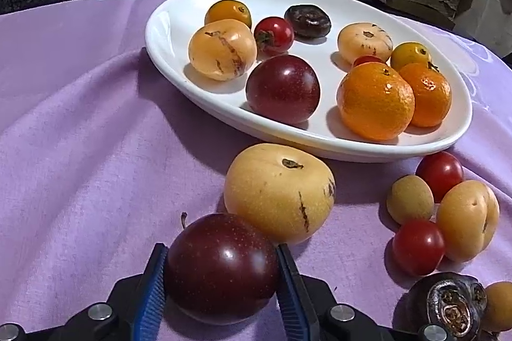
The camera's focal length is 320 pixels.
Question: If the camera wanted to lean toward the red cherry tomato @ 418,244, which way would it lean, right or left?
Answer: Right

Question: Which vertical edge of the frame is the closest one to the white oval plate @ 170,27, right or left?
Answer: Left

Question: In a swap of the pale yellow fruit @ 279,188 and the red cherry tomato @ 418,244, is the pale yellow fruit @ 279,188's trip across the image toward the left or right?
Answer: Right

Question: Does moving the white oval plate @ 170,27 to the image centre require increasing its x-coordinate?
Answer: Yes

